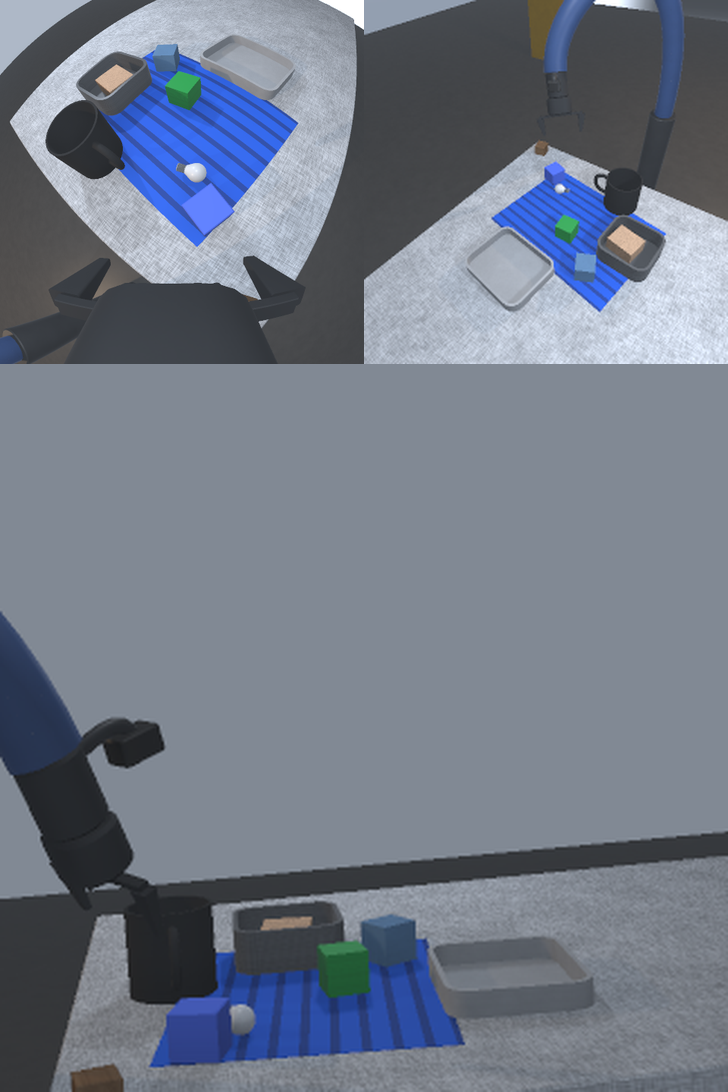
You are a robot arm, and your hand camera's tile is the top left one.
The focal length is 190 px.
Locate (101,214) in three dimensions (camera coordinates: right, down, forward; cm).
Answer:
(-11.8, 4.7, 26.3)

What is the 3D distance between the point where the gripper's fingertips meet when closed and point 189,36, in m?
0.489

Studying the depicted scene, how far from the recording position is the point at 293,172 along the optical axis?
0.250 m

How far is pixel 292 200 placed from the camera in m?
0.238

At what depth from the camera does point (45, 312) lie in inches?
33.96

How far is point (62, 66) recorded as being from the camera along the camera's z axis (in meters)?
0.413

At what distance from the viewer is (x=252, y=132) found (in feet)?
0.907

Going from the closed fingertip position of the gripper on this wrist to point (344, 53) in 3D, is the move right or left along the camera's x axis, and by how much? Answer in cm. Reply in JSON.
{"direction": "right", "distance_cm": 48.1}

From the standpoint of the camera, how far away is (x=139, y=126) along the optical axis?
0.302m

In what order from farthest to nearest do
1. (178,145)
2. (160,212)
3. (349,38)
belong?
1. (349,38)
2. (178,145)
3. (160,212)

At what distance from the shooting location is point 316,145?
0.258m

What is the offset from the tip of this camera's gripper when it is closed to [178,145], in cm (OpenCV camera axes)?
(-0.1, -10.9, 16.3)

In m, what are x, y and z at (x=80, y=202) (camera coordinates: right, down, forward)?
(-0.159, 0.033, 0.273)

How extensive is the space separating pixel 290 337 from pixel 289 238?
1015 mm

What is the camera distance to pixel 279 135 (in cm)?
27.0

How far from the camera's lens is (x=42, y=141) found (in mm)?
327

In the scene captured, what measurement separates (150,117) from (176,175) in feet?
0.376

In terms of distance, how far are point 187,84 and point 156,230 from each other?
8.59 inches

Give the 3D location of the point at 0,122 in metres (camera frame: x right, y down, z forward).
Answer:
(-2.203, -0.707, 1.531)

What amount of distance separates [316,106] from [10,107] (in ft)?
9.170

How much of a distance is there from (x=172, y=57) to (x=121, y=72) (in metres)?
0.098

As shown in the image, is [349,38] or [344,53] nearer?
[344,53]

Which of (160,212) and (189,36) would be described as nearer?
(160,212)

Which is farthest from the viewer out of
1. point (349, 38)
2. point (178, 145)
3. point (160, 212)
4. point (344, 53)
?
point (349, 38)

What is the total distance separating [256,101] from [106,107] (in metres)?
0.257
